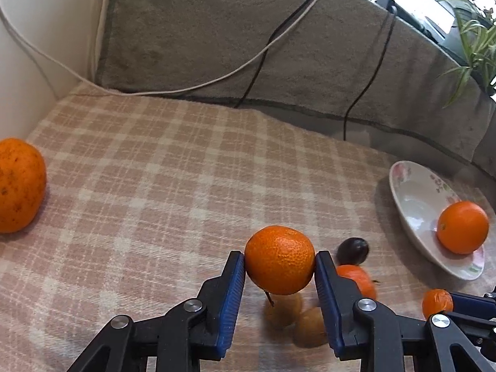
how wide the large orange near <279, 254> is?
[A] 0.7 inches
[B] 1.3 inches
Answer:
B
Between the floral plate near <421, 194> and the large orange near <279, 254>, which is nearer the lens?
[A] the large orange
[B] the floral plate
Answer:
A
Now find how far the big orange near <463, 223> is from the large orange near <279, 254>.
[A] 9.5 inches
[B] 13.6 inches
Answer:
A
